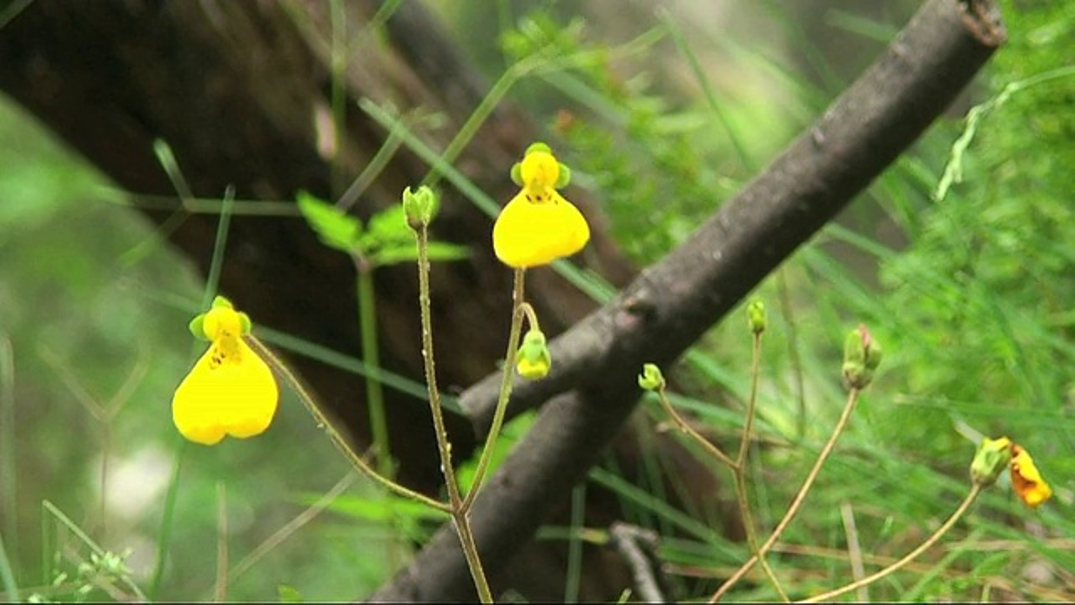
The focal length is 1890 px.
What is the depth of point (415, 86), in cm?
45.0
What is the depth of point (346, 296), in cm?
43.8
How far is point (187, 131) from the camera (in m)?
0.417
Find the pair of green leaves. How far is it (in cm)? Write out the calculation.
Position in the image: (370, 236)
Edge pixels: (299, 210), (464, 257)
Size in pixels = √((464 − 299)² + (257 − 210)²) = 172 px
Real size ≈ 3.5 cm
Depth = focal length × real size ÷ size in pixels = 1890 × 3.5 ÷ 172 = 38.5 cm
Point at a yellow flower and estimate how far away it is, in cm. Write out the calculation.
Position in the image: (224, 382)
Edge pixels: (217, 442), (230, 303)
Size in pixels = √((230 − 217)² + (442 − 303)²) = 140 px
Real size ≈ 1.9 cm
Depth = focal length × real size ÷ size in pixels = 1890 × 1.9 ÷ 140 = 25.6 cm
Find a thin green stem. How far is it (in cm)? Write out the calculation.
Position in the image: (504, 385)
Edge pixels: (467, 510), (524, 269)
Size in pixels = √((524 − 467)² + (510 − 269)²) = 248 px
Real size ≈ 3.5 cm
Depth = focal length × real size ÷ size in pixels = 1890 × 3.5 ÷ 248 = 26.7 cm
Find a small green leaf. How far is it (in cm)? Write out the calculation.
Position in the image: (330, 222)
Edge pixels: (296, 197), (356, 244)
Size in pixels = √((356 − 296)² + (244 − 197)²) = 76 px
Real size ≈ 1.5 cm
Depth = focal length × real size ÷ size in pixels = 1890 × 1.5 ÷ 76 = 37.3 cm
